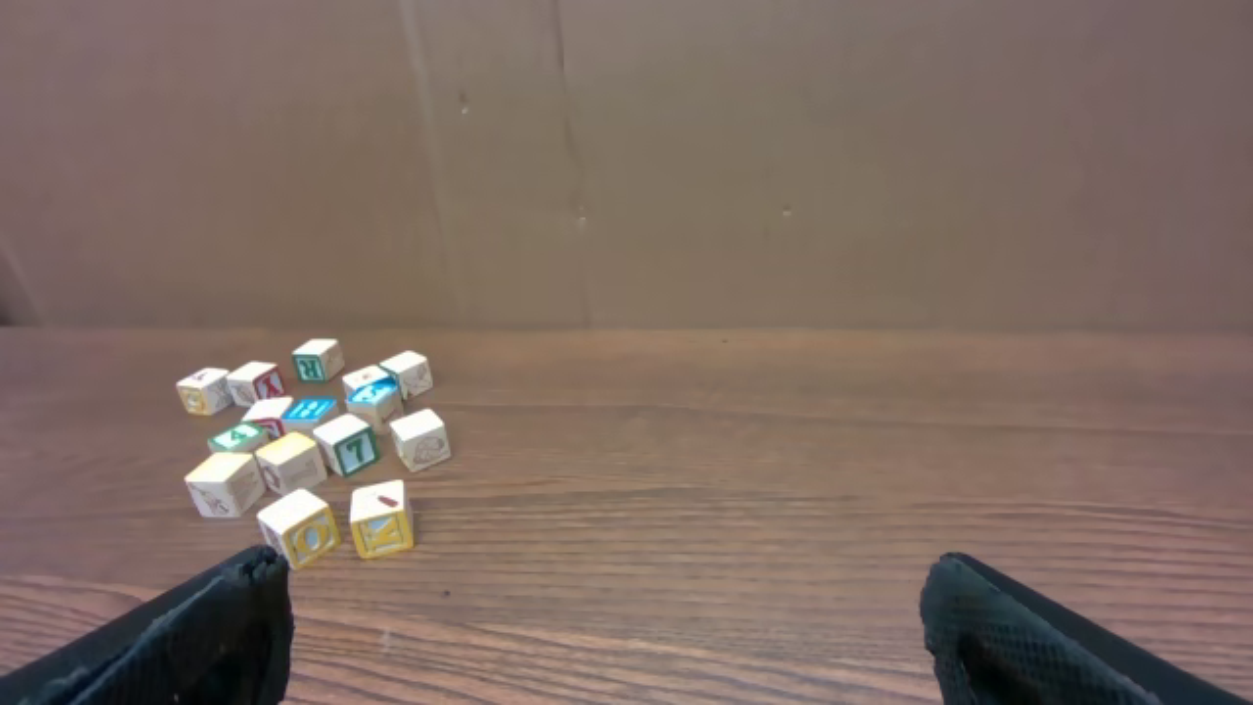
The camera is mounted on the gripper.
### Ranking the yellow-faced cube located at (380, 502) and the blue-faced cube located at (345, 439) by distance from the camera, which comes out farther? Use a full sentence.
Between the yellow-faced cube located at (380, 502) and the blue-faced cube located at (345, 439), the one lying at greater depth is the blue-faced cube.

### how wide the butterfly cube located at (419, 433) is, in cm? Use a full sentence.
In reality, the butterfly cube located at (419, 433) is 3.2 cm wide.

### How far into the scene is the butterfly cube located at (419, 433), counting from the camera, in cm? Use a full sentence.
The distance from the camera to the butterfly cube located at (419, 433) is 44.1 cm.

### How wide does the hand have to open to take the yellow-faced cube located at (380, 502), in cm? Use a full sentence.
The width across the yellow-faced cube located at (380, 502) works out to 3.3 cm.

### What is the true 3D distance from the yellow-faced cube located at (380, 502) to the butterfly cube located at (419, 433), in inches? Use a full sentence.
The real-world distance between the yellow-faced cube located at (380, 502) and the butterfly cube located at (419, 433) is approximately 3.0 in.

